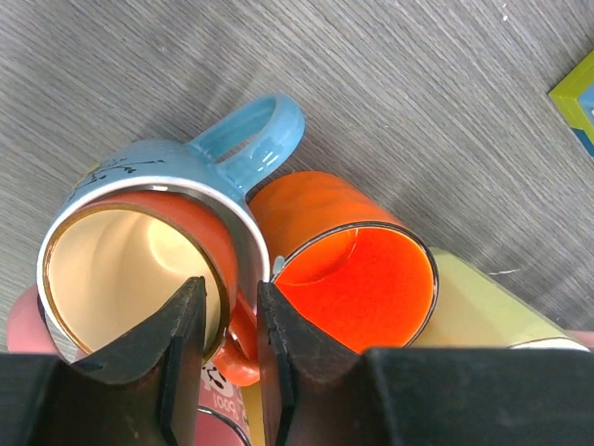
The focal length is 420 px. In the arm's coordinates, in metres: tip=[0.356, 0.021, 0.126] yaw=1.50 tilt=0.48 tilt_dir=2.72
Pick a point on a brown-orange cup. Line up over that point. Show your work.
Brown-orange cup: pixel (143, 240)
Going straight down, the gripper lands at: (229, 288)
Error right in the picture ≈ -0.030 m
Error up in the picture ≈ 0.009 m
Picture right, in the arm's axes = (cos(yaw), sin(yaw)) = (cos(1.50), sin(1.50)) = (0.071, 0.997)
Picture up, in the arm's axes = (-sin(yaw), cos(yaw)) = (-0.997, 0.071)
Move = error right × picture right + error up × picture up = -0.030 × (0.071, 0.997) + 0.009 × (-0.997, 0.071) = (-0.011, -0.029) m
Target = tip + move = (0.356, 0.021) + (-0.011, -0.029) = (0.345, -0.008) m
Distance to move = √((-0.011)² + (-0.029)²) = 0.031 m
Lined up already (within 0.02 m)? 0.031 ≥ 0.02, so no
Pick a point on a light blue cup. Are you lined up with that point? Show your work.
Light blue cup: pixel (159, 165)
Going straight down, the gripper lands at: (229, 288)
Error right in the picture ≈ -0.021 m
Error up in the picture ≈ 0.043 m
Picture right, in the arm's axes = (cos(yaw), sin(yaw)) = (cos(1.50), sin(1.50)) = (0.071, 0.997)
Picture up, in the arm's axes = (-sin(yaw), cos(yaw)) = (-0.997, 0.071)
Move = error right × picture right + error up × picture up = -0.021 × (0.071, 0.997) + 0.043 × (-0.997, 0.071) = (-0.044, -0.018) m
Target = tip + move = (0.356, 0.021) + (-0.044, -0.018) = (0.312, 0.003) m
Distance to move = √((-0.044)² + (-0.018)²) = 0.048 m
Lined up (within 0.02 m)? 0.048 ≥ 0.02, so no
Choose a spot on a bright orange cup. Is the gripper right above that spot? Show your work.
Bright orange cup: pixel (356, 271)
Going straight down, the gripper lands at: (229, 288)
Error right in the picture ≈ 0.093 m
Error up in the picture ≈ -0.048 m (measured in the arm's xy plane; from this camera angle, the point appears above the landing spot)
Picture right, in the arm's axes = (cos(yaw), sin(yaw)) = (cos(1.50), sin(1.50)) = (0.071, 0.997)
Picture up, in the arm's axes = (-sin(yaw), cos(yaw)) = (-0.997, 0.071)
Move = error right × picture right + error up × picture up = 0.093 × (0.071, 0.997) + (-0.048) × (-0.997, 0.071) = (0.054, 0.089) m
Target = tip + move = (0.356, 0.021) + (0.054, 0.089) = (0.410, 0.110) m
Distance to move = √(0.054² + 0.089²) = 0.104 m
Lined up (within 0.02 m)? 0.104 ≥ 0.02, so no
